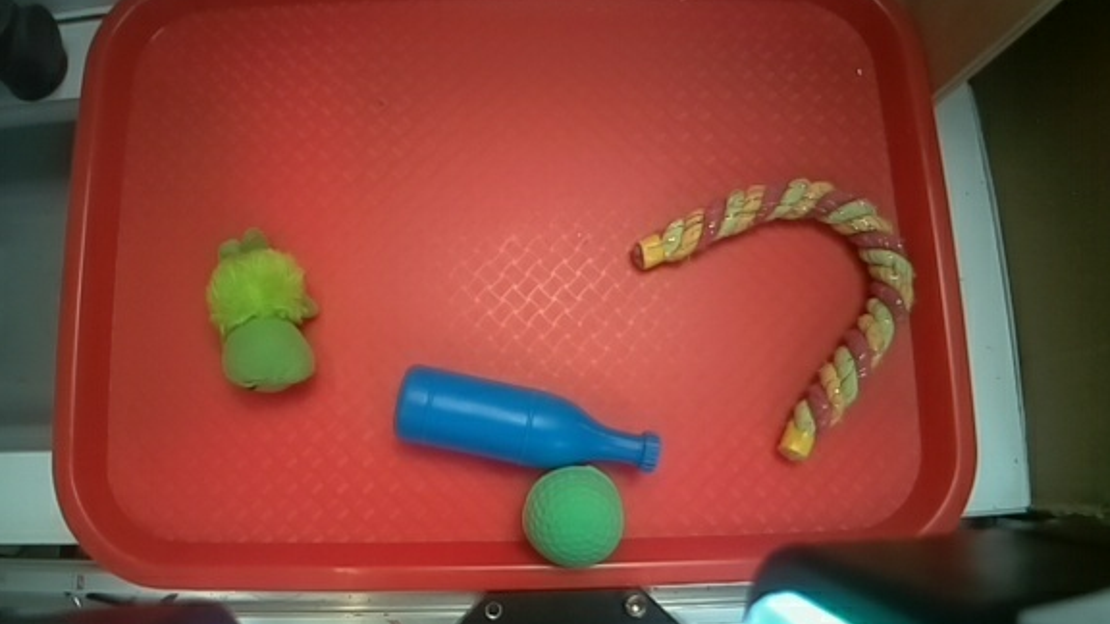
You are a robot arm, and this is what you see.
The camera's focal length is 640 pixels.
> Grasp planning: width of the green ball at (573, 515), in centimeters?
~4.0 cm
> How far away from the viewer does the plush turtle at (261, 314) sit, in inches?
~10.0 in
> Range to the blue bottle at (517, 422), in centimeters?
~25.0 cm
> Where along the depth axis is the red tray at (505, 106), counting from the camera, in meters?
~0.289 m
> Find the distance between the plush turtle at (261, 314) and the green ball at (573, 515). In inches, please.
~5.8 in
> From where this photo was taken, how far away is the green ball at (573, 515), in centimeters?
~24.3 cm
